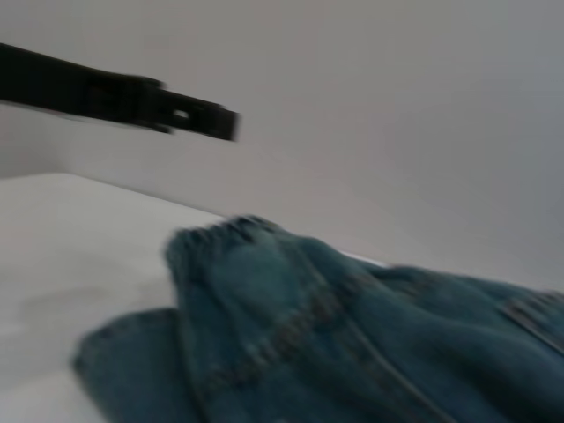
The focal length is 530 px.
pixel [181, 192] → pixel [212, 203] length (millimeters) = 49
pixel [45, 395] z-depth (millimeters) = 270
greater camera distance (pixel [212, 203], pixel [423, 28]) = pixel [212, 203]
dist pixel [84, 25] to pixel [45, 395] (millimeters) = 494
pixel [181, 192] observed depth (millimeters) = 612
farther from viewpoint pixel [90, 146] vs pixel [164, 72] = pixel [90, 146]
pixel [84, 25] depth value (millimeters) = 635
